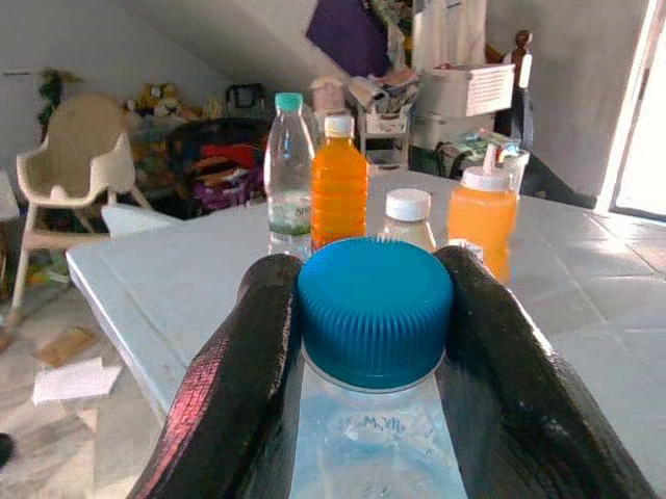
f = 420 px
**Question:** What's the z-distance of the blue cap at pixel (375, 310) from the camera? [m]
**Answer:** 0.073m or so.

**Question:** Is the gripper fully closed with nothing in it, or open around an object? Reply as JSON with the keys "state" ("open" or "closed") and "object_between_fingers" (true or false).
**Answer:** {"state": "open", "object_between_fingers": true}

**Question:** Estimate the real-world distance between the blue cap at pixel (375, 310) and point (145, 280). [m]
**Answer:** That's roughly 0.449m.

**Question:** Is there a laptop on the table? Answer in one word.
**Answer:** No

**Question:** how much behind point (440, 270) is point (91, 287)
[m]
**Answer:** Roughly 0.365m farther from the camera.

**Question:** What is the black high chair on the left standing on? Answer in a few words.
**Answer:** The high chair is cream, not black; it's on the floor.

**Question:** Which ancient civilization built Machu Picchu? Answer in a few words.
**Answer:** The Inca civilization

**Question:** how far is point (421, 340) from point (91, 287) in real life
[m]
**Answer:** About 0.467m, straight-line.

